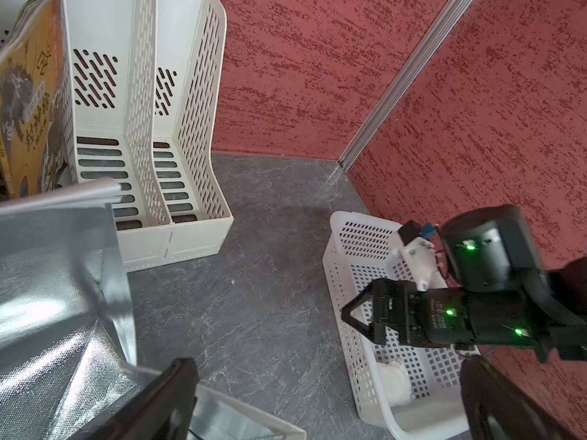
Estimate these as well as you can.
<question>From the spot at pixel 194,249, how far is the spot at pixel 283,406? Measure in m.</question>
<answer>About 0.242 m</answer>
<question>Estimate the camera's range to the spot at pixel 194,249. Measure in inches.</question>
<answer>About 17.0 in</answer>
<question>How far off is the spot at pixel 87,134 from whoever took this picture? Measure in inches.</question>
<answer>About 19.4 in</answer>
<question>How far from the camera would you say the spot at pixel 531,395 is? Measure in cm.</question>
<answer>About 54.6 cm</answer>
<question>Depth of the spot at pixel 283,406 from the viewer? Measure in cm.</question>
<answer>About 38.4 cm</answer>
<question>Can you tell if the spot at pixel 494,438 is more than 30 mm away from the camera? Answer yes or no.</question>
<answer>Yes</answer>
